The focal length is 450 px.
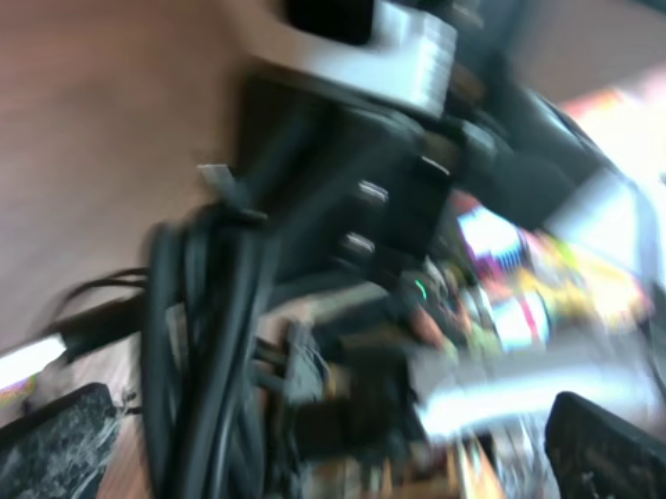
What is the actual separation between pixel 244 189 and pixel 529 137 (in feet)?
0.52

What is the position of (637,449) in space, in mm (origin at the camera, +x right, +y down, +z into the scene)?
(47, 31, 68)

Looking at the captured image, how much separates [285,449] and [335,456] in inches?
1.94

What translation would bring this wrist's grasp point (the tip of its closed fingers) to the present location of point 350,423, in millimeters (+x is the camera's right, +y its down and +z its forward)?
(17, 131, 330)

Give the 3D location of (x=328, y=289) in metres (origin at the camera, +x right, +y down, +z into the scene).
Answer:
(-0.002, 0.014, 0.162)

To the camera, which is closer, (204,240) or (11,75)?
(204,240)

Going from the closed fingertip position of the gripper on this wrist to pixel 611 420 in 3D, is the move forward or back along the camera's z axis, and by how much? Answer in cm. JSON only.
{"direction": "back", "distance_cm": 1.7}

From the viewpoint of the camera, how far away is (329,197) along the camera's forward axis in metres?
0.14

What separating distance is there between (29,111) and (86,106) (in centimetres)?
5.9

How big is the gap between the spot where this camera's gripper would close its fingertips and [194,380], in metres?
0.04

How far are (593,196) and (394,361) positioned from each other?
252 mm

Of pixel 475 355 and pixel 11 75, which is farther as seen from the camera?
pixel 475 355

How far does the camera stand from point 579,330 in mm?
387

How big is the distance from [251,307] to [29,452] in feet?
0.19

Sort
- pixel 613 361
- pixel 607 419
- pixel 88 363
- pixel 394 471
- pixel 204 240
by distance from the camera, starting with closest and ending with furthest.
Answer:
pixel 607 419 < pixel 204 240 < pixel 88 363 < pixel 613 361 < pixel 394 471

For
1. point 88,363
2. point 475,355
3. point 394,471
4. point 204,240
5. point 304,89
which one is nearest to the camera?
point 204,240

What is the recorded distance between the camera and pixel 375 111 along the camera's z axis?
150mm

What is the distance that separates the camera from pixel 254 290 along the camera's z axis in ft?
0.40

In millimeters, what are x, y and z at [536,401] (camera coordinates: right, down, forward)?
(173, 129, 379)

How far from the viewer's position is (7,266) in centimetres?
26.6

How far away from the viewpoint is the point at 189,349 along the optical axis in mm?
115

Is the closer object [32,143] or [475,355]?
[32,143]

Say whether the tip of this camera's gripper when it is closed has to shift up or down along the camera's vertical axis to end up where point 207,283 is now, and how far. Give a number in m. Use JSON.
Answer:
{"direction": "up", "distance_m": 0.025}

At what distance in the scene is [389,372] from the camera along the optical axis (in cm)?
42.9

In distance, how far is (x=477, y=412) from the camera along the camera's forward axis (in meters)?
0.39

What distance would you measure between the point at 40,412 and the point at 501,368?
14.95 inches

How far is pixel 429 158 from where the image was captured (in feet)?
0.55
